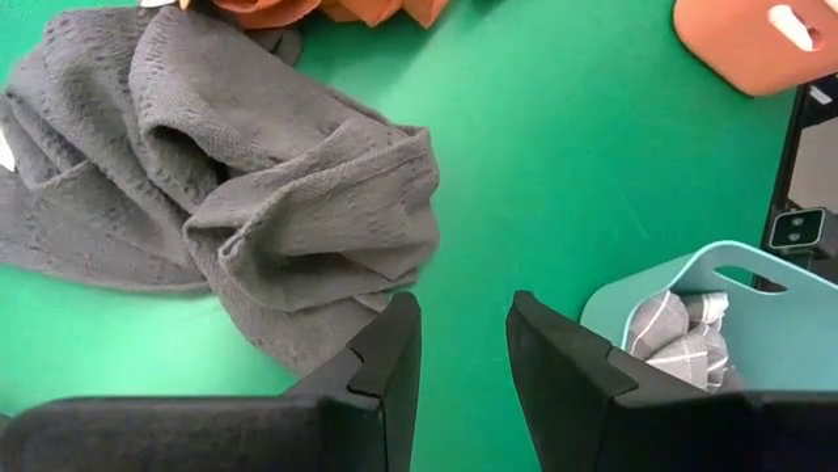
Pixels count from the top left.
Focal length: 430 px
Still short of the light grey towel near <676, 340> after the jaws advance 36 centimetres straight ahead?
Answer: Nope
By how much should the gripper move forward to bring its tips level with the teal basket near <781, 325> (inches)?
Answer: Around 7.5 inches
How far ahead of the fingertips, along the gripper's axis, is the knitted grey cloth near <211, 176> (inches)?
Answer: Around 6.2 inches
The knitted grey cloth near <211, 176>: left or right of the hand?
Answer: Left
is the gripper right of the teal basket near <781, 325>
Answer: Nope
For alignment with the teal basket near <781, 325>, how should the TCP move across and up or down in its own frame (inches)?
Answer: 10.7 inches to the right, 4.7 inches down
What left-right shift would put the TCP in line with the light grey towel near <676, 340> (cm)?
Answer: 17.6 centimetres to the right
